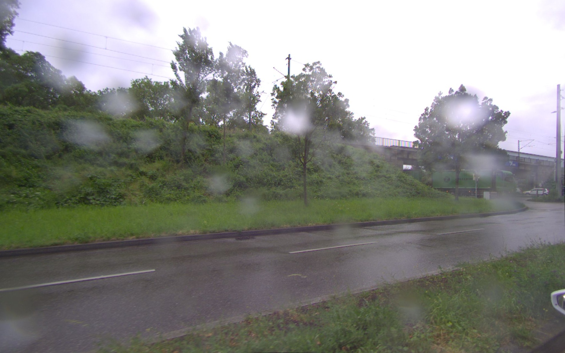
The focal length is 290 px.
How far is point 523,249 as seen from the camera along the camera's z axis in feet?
20.2

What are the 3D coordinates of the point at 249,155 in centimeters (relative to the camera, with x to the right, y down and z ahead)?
(-280, -175, 2274)

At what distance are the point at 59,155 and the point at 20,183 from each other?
10.2ft

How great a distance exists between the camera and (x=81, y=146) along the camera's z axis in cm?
1654

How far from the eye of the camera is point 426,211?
1514 cm

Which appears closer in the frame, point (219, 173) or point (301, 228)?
point (301, 228)

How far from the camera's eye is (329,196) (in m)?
19.5

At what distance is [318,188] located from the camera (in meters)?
20.9

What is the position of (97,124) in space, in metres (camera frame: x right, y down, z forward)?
(-12.13, -3.37, 18.78)

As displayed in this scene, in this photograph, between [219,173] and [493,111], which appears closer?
[219,173]

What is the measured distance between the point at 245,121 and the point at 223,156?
1266 inches

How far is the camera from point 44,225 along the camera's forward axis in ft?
26.2

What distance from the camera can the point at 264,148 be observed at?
24666 mm

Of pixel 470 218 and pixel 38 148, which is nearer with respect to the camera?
pixel 38 148

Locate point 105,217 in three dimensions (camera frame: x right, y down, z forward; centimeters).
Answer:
(-599, 125, 968)

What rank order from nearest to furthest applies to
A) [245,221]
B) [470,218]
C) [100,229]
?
1. [100,229]
2. [245,221]
3. [470,218]

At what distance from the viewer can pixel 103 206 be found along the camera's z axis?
457 inches

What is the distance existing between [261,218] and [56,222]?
20.3 ft

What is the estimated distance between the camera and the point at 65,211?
33.3ft

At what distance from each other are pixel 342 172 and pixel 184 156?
42.9 ft

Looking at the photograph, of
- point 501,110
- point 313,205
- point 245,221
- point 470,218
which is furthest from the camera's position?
point 501,110

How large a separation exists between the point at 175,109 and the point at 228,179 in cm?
565

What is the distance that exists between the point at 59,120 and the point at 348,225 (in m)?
18.3
